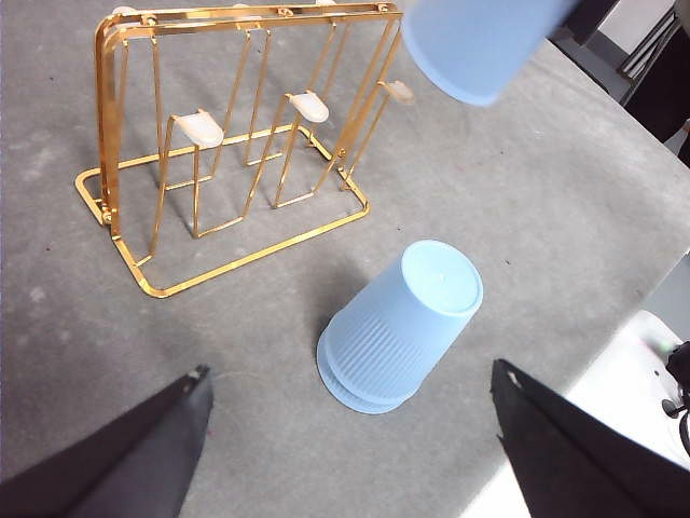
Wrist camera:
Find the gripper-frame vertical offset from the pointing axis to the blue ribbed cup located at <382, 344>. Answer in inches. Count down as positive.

4

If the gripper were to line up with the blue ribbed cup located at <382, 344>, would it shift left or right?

right

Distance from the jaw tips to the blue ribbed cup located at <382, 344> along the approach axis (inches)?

7

